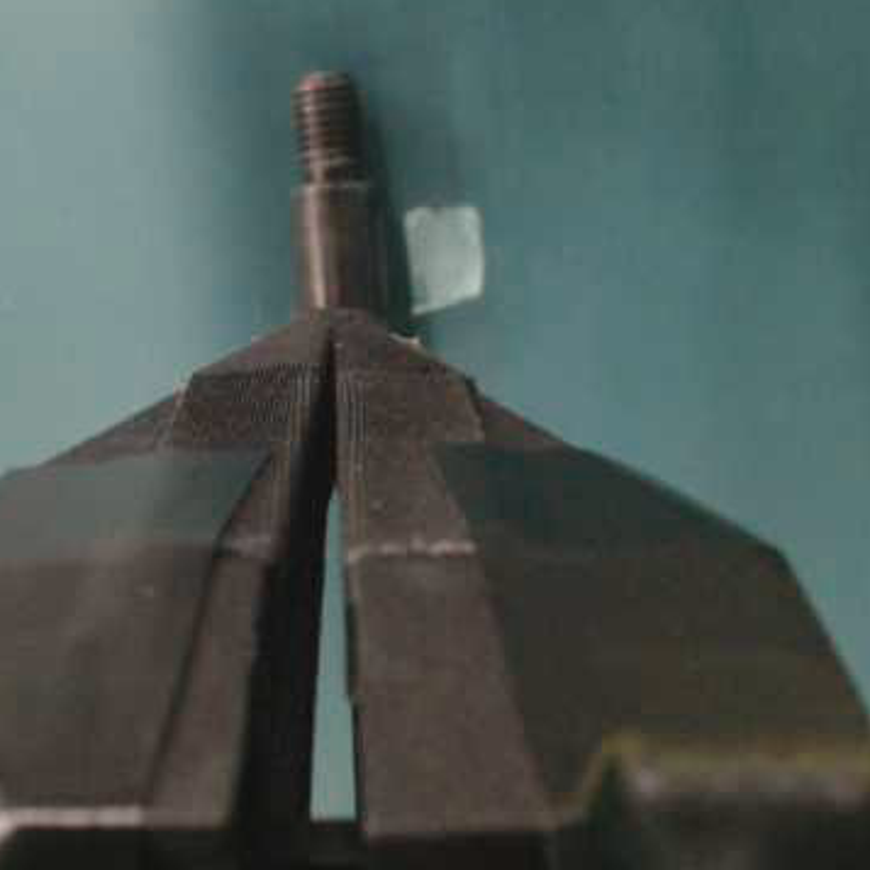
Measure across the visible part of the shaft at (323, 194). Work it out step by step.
Physical span ≈ 1.3 cm
Edges: (292, 196), (372, 192)
Span in the image = √((372 - 292)² + (196 - 192)²) = 80 px
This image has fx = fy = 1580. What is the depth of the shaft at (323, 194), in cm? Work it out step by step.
Depth = focal length · physical span / span in the image = 1580 · 1.3 / 80 = 25.7 cm
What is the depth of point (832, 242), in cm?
25.9
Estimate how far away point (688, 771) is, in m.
0.078
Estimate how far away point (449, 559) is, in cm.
9.0
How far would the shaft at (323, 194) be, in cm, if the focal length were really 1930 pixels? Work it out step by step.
Depth = focal length · physical span / span in the image = 1930 · 1.3 / 80 = 31.4 cm
